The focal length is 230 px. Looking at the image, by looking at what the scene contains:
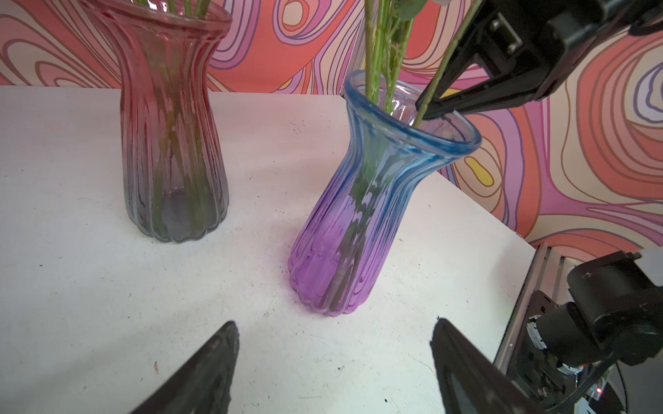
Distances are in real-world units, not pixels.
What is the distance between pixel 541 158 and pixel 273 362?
64.9 cm

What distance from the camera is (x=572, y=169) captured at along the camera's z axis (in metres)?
0.490

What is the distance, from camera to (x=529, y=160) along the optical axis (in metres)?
0.537

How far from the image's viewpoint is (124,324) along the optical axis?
0.205 meters

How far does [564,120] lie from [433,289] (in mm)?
451

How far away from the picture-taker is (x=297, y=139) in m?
0.520

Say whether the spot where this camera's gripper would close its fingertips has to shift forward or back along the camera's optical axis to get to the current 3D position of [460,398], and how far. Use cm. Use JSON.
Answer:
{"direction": "back", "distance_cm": 1.7}

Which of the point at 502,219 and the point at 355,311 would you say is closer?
the point at 355,311

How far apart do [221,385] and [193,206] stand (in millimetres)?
204

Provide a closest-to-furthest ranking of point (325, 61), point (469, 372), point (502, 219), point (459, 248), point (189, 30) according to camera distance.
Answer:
point (469, 372), point (189, 30), point (459, 248), point (502, 219), point (325, 61)

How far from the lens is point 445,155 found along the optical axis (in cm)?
14.6

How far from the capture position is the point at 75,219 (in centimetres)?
25.3

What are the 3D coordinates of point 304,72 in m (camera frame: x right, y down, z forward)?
(-0.093, -0.380, 0.720)

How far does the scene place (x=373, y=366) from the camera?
246mm

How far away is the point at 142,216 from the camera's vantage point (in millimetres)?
245

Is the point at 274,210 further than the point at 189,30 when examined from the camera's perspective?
Yes

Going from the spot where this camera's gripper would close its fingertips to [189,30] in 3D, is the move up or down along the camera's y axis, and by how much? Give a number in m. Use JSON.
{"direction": "up", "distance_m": 0.157}

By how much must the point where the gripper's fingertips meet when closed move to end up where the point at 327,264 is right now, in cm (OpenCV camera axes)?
(-0.5, 0.3, 12.4)

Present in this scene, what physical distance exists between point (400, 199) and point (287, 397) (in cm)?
19.1

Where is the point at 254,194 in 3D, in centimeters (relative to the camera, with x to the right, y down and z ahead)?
(-12.5, -1.3, 36.3)

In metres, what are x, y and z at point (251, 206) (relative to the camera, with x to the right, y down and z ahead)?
(-0.122, 0.004, 0.345)

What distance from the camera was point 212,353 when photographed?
7.5cm

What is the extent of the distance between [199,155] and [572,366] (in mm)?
508

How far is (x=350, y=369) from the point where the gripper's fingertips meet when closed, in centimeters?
18.1

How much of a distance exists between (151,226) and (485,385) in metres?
0.302

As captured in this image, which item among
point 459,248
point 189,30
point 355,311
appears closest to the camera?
point 189,30
